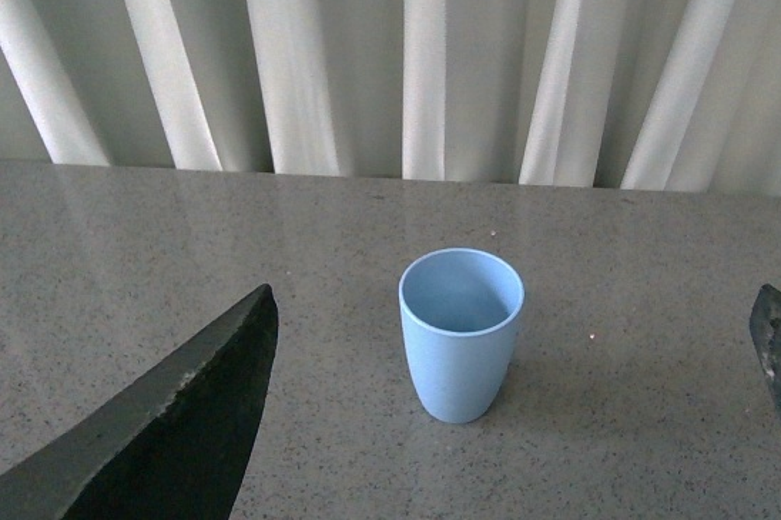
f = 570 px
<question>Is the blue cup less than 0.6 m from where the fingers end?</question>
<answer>yes</answer>
